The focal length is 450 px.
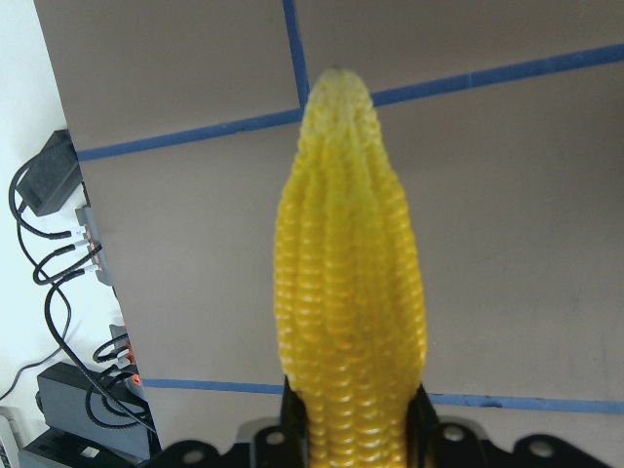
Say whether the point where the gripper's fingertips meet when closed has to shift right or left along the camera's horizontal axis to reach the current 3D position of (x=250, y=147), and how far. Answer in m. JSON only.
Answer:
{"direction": "left", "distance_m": 0.065}

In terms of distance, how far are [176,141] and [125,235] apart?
11.4cm

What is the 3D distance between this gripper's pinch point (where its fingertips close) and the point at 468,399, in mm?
238

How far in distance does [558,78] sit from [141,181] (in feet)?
1.114

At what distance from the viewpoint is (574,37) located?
0.272 m

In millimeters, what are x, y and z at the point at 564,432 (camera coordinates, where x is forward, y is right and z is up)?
(339, 187, -151)

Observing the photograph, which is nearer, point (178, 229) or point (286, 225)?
point (286, 225)

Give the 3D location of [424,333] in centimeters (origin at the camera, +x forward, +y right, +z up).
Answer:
(12.5, 3.0, -2.8)

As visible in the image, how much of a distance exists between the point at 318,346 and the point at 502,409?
29.7 centimetres

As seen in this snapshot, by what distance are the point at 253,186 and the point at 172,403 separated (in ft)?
0.855

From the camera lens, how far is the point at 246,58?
34.5 centimetres

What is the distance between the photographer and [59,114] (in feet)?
1.667

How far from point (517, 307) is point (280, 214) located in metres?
0.264

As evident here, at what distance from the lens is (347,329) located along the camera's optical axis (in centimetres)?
11.3

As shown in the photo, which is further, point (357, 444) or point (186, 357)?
point (186, 357)

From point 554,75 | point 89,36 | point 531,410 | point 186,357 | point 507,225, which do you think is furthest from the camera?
point 186,357

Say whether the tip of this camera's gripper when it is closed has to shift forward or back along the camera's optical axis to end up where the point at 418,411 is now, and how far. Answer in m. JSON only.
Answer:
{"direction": "back", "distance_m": 0.033}

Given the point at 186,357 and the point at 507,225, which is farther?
the point at 186,357

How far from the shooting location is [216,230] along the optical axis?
1.302ft

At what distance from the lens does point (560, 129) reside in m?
0.287

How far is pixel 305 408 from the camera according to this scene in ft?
0.426

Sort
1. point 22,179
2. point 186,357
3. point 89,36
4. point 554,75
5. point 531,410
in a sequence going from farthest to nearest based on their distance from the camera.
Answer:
1. point 22,179
2. point 186,357
3. point 89,36
4. point 531,410
5. point 554,75

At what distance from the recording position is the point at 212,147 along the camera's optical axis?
14.82 inches

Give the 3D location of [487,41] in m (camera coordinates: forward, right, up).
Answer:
(0.288, 0.109, 0.123)

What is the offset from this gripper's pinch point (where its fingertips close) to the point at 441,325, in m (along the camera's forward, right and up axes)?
(0.189, 0.085, -0.013)

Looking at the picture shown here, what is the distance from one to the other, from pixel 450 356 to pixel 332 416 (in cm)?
26.1

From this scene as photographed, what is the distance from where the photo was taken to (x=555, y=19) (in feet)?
0.895
